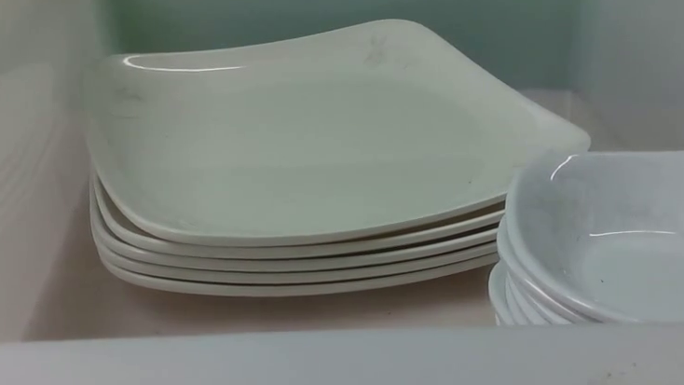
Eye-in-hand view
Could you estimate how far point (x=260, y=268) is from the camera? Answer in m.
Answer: Around 0.366 metres.
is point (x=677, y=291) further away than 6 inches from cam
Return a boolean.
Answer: true
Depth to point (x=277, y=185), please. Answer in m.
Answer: About 0.442 metres from the camera.
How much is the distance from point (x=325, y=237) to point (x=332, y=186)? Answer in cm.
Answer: They're about 8.1 centimetres apart.
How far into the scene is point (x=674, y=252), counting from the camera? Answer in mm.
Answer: The depth is 344 millimetres.
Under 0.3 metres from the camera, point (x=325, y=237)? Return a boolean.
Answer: false
